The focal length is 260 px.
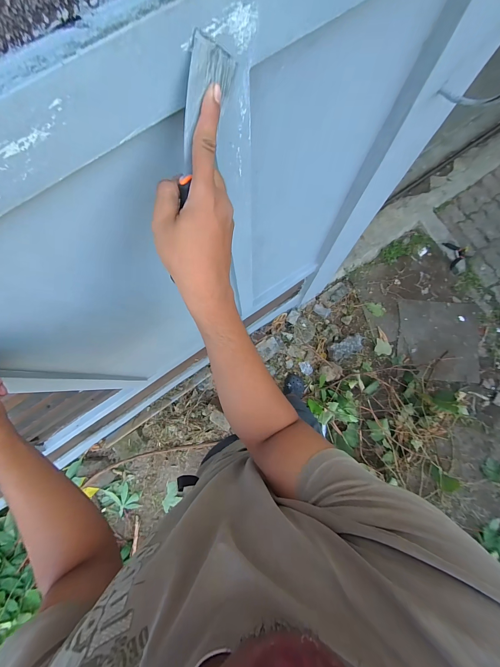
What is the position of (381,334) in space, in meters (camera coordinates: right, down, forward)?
(0.799, 0.004, 1.604)

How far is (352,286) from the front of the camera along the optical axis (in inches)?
63.21

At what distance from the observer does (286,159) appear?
17.27 inches

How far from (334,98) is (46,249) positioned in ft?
1.45

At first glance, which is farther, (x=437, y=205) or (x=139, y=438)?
(x=437, y=205)

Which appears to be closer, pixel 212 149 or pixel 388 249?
pixel 212 149

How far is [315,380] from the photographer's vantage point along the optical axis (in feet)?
5.06

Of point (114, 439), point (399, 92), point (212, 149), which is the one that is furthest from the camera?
point (114, 439)

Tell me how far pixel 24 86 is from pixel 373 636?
0.41m

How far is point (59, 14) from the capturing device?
16.6 centimetres

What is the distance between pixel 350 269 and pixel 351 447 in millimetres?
1029

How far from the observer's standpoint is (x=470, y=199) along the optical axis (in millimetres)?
1681

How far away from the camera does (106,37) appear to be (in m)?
0.17

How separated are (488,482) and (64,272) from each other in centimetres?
223.6

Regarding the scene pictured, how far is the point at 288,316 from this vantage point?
5.000 feet

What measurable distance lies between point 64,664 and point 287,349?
1383 millimetres

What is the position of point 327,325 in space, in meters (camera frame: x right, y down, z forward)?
(0.458, -0.045, 1.550)

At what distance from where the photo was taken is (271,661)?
86 millimetres

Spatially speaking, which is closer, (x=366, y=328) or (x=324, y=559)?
(x=324, y=559)

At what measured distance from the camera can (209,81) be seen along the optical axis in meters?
0.22

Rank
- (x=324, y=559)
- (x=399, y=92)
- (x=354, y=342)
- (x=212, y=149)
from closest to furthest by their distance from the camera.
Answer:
(x=324, y=559)
(x=212, y=149)
(x=399, y=92)
(x=354, y=342)

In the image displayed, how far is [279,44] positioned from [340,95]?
19.9 cm

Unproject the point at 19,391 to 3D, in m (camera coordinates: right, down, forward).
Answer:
(-0.492, 0.124, 0.563)
